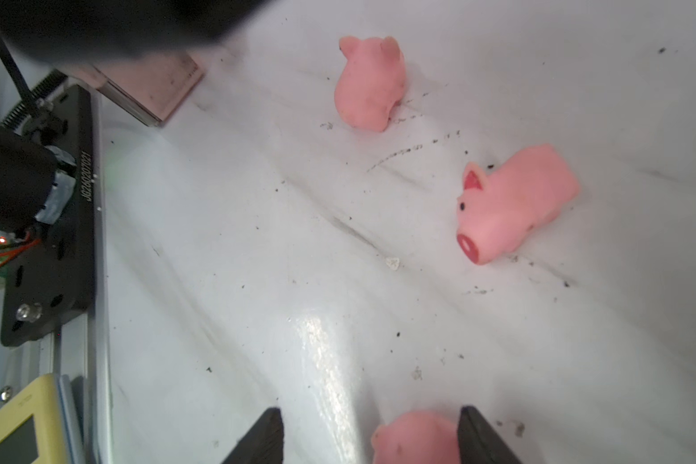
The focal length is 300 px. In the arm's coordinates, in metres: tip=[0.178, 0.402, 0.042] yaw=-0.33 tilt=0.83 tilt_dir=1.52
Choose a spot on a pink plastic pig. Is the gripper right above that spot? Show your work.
Pink plastic pig: at (510, 201)
Going straight down, the gripper lands at: (386, 408)
Gap right in the image ~ 0.053 m
Gap up in the image ~ 0.066 m
Image right, in the arm's axes = (cos(yaw), sin(yaw)) = (cos(-0.33), sin(-0.33)) = (0.946, -0.324)
Image up, in the arm's axes = (-sin(yaw), cos(yaw)) = (0.324, 0.946)
Move = gap right * image right + gap up * image up = 0.053 * (0.946, -0.324) + 0.066 * (0.324, 0.946) = (0.072, 0.045) m
New position = tip + move = (0.178, 0.402) + (0.072, 0.045) = (0.250, 0.447) m
Length of the move = sqrt(0.072**2 + 0.045**2) = 0.085 m
Lined up (within 0.02 m)? 0.085 >= 0.02, so no
